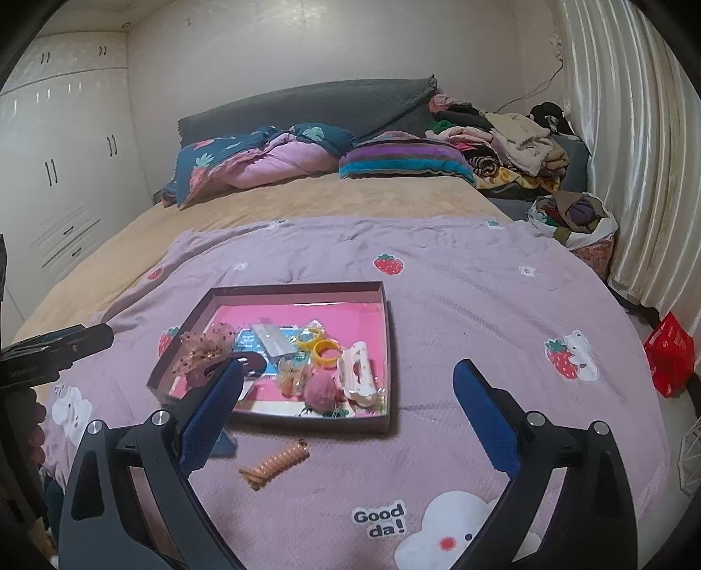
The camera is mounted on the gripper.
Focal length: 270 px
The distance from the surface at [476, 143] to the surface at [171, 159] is 265.5cm.
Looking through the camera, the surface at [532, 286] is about 39.6cm away.
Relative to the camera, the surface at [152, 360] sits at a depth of 34.5cm.
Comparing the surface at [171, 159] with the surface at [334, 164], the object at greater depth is the surface at [171, 159].
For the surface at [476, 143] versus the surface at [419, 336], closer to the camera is the surface at [419, 336].
